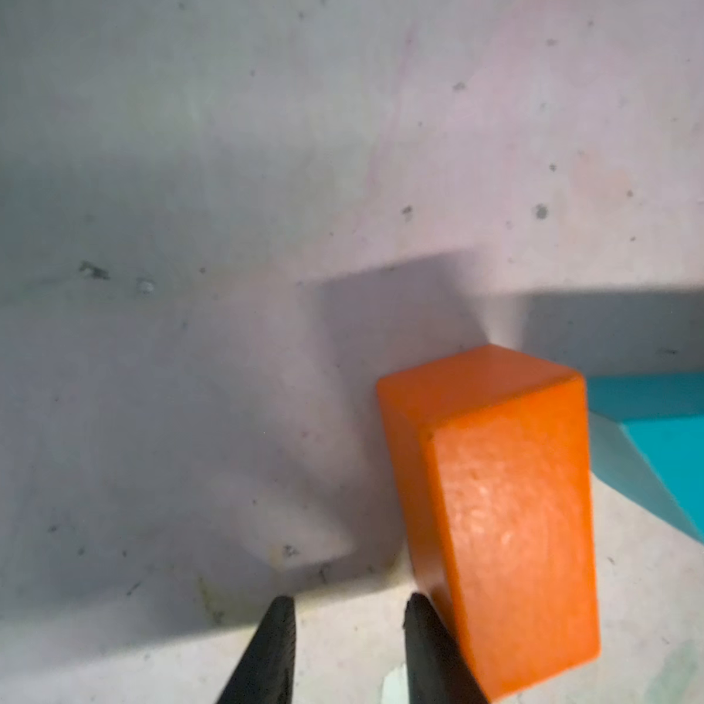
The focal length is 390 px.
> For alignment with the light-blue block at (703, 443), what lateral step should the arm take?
right 0.07 m
